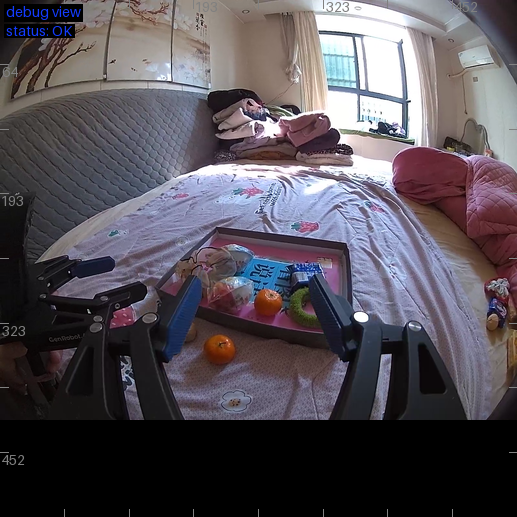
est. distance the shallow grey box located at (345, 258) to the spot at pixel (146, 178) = 94.7cm.
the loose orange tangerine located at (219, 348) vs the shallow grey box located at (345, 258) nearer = The loose orange tangerine.
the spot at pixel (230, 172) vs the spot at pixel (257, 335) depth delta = 73.4cm.
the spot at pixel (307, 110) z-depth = 226.3cm.
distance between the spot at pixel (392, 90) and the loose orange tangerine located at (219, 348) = 393.8cm.
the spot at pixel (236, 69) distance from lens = 197.9cm.
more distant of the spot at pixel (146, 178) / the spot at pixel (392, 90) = The spot at pixel (392, 90).
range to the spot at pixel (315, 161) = 116.3cm.
